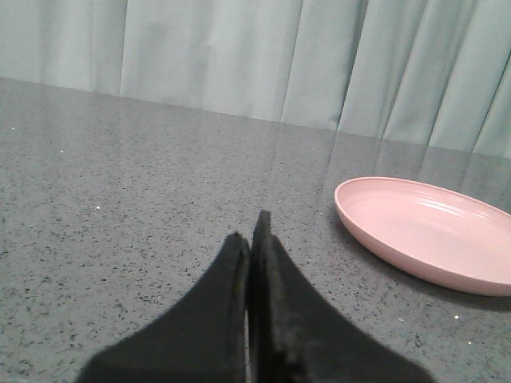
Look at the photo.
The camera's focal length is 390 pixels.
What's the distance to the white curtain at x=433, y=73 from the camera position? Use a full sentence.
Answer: The white curtain at x=433, y=73 is at a depth of 757 mm.
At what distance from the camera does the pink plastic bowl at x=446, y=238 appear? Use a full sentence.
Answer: The pink plastic bowl at x=446, y=238 lies at roughly 382 mm from the camera.
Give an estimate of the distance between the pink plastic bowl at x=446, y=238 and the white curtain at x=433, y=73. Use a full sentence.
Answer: Measured in 3D, the distance from the pink plastic bowl at x=446, y=238 to the white curtain at x=433, y=73 is 479 mm.
